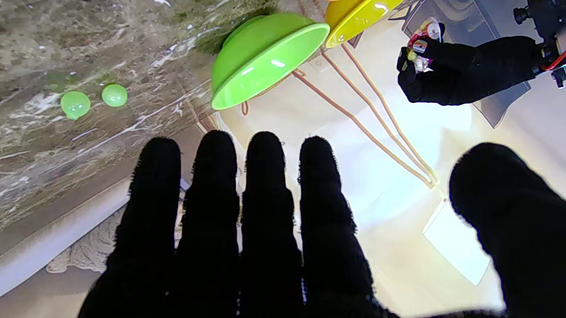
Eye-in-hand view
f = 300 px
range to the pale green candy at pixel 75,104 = 22.5 centimeters
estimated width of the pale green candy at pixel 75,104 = 2.0 centimeters
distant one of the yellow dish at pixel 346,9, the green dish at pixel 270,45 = the yellow dish
